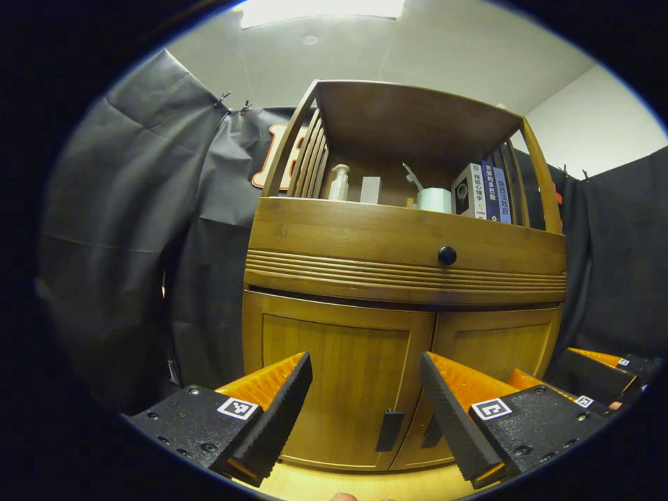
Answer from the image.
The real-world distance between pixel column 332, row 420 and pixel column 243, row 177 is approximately 0.806 m.
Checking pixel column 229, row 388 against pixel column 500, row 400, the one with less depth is pixel column 500, row 400.
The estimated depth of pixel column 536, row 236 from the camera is 0.237 m.
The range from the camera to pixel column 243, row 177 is 0.702 m.
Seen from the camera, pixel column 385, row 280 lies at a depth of 0.268 m.
